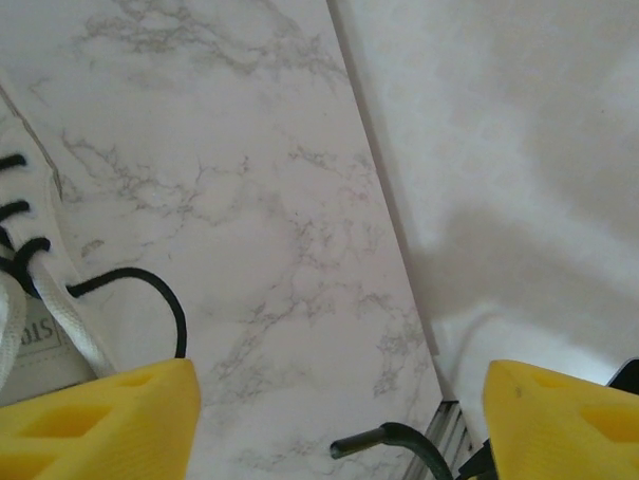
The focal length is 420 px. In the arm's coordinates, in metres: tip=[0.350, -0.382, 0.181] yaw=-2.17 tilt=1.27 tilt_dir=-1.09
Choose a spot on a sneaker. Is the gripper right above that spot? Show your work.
Sneaker: at (53, 335)
Spot straight below the gripper: (16, 414)
Error right in the picture ≈ -0.022 m, ignoring height (the point only appears right of the landing spot because of the viewpoint)
Error up in the picture ≈ 0.019 m
Picture right, in the arm's axes = (cos(yaw), sin(yaw)) = (cos(-2.17), sin(-2.17)) = (-0.564, -0.826)
Picture up, in the arm's axes = (-sin(yaw), cos(yaw)) = (0.826, -0.564)
Move = error right * picture right + error up * picture up = -0.022 * (-0.564, -0.826) + 0.019 * (0.826, -0.564) = (0.028, 0.007) m
Goal = tip + move = (0.350, -0.382) + (0.028, 0.007) = (0.378, -0.375) m
Length of the move = sqrt(0.028^2 + 0.007^2) = 0.029 m
Lined up (within 0.02 m)? 0.029 >= 0.02, so no
